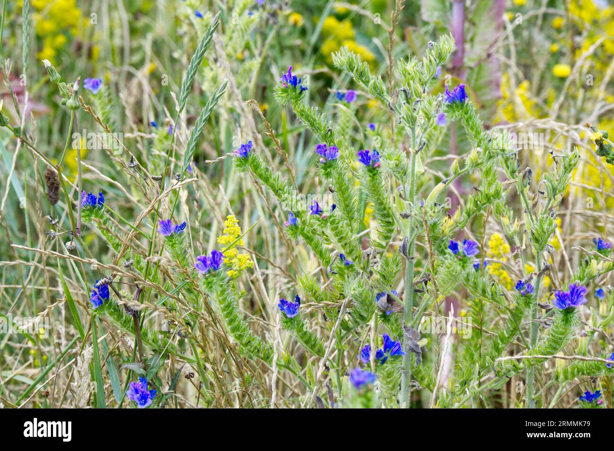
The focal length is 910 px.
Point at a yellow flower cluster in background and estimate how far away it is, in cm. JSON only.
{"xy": [233, 252], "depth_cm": 62.3}
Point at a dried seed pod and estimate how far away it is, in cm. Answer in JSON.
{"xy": [52, 185], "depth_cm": 67.2}
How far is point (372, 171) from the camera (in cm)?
55.2
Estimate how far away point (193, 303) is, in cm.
61.3
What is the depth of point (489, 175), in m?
0.57
